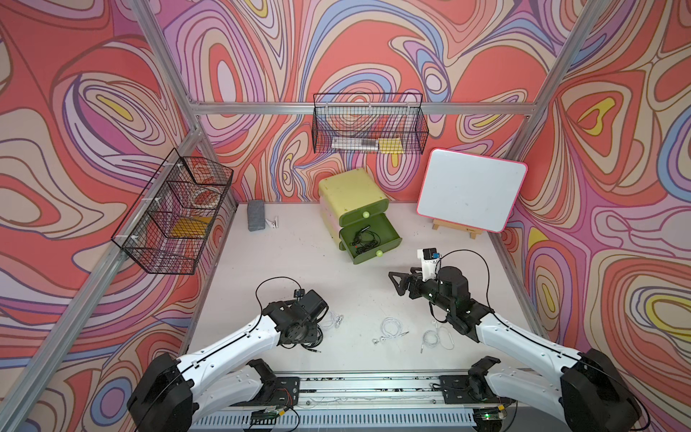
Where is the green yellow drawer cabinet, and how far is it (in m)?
(352, 206), 0.907 m
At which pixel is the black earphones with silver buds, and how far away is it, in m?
(362, 246), 0.960 m
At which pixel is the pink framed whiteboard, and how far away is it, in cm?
(470, 189), 103.2 cm
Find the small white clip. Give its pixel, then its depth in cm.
(273, 224), 111.3 cm
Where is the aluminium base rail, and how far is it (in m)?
(326, 403), 0.734 m
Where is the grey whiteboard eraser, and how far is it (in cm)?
(256, 210), 116.2 cm
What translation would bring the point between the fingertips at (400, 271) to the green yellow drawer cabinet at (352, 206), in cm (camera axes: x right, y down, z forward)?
-14.8, -21.2, 7.0
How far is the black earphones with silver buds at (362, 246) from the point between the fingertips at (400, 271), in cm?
18.2
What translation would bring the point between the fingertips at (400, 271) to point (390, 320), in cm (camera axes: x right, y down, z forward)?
-2.5, 16.9, 3.9
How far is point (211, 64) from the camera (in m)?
0.815
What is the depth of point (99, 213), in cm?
59.2
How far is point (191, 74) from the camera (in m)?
0.834
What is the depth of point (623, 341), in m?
0.643
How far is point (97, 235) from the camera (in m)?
0.587
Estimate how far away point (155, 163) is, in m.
0.756
